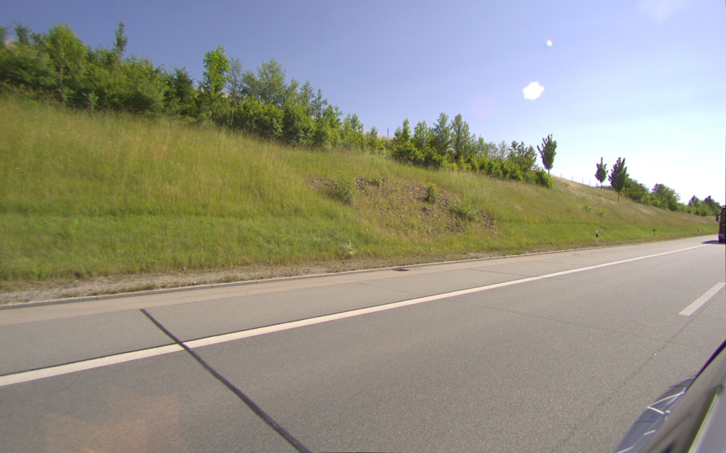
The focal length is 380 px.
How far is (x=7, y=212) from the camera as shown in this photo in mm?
9384

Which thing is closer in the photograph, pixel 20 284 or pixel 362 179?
pixel 20 284

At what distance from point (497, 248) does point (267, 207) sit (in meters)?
11.9

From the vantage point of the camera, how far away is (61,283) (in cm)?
783

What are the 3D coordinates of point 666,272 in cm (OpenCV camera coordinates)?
(994, 157, 1212)

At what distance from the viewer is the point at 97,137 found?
13.7 meters

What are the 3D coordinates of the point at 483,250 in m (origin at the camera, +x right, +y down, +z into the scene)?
(6.23, 1.35, 18.69)

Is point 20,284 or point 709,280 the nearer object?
point 20,284

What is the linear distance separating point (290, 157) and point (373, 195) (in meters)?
4.99

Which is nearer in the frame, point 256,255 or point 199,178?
point 256,255

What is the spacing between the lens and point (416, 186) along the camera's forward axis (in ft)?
85.9

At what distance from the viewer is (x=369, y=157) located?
1053 inches

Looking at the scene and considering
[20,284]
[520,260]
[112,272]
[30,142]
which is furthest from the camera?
[520,260]

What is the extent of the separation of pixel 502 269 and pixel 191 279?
9.60 meters

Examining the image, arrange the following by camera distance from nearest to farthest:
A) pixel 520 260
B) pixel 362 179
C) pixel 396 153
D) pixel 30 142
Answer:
pixel 30 142 < pixel 520 260 < pixel 362 179 < pixel 396 153

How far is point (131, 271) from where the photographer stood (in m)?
8.96

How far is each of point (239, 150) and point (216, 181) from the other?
18.5 feet

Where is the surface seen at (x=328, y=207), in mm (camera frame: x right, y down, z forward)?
(-1341, -645, 16633)

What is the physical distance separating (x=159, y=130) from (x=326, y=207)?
849 cm

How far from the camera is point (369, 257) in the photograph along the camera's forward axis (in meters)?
13.8

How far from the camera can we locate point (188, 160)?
15863mm

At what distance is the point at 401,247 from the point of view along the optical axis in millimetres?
15270

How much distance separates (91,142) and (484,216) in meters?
21.9
